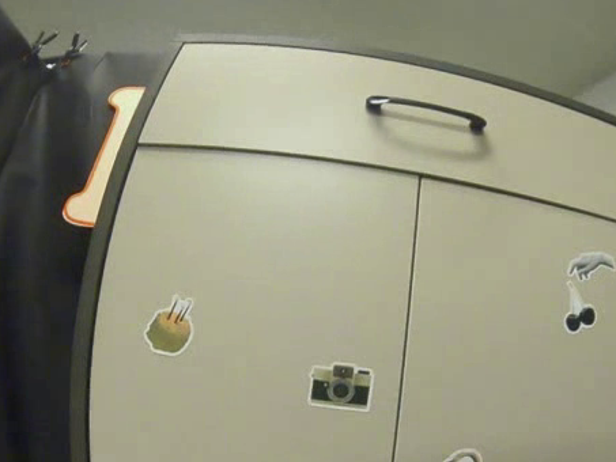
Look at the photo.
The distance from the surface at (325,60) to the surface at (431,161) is 0.16 metres.
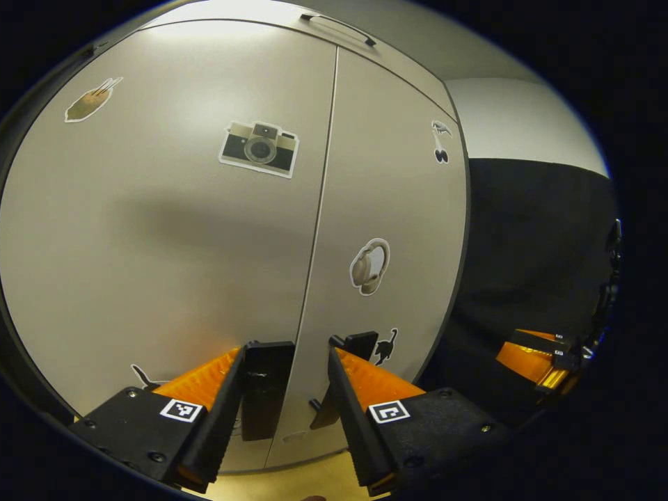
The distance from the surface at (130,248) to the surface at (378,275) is 0.19 metres.
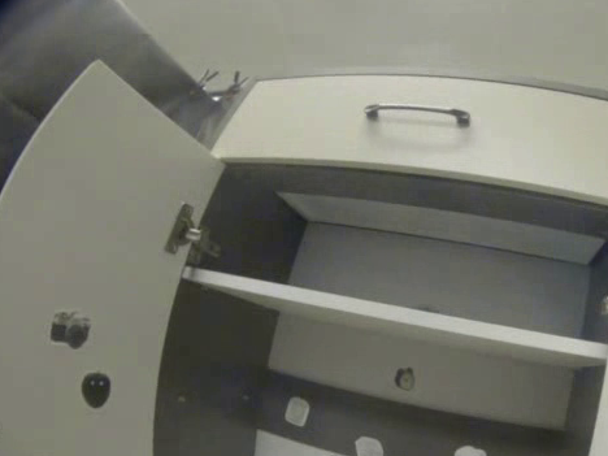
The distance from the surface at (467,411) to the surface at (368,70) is 0.56 metres.
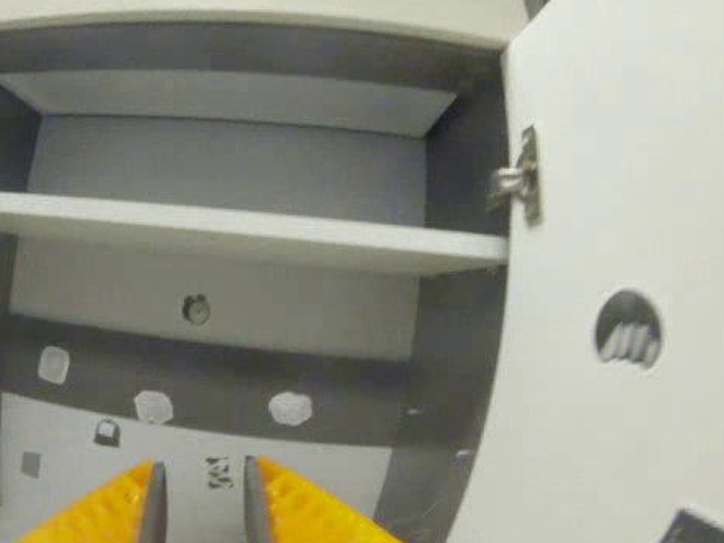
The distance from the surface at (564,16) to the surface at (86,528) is 0.33 metres.
